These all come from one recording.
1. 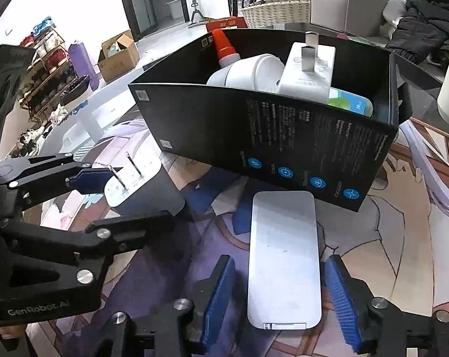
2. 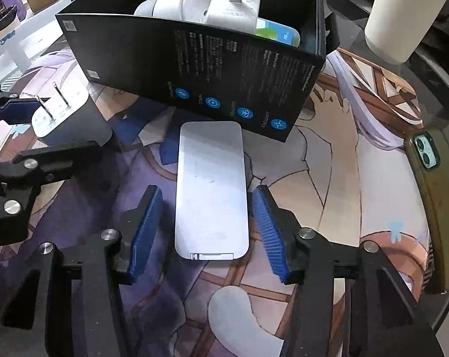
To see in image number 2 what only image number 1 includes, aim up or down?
Up.
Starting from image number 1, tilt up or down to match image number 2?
Down.
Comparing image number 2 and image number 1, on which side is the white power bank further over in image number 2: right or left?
Left.
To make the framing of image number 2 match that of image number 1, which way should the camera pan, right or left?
Left.
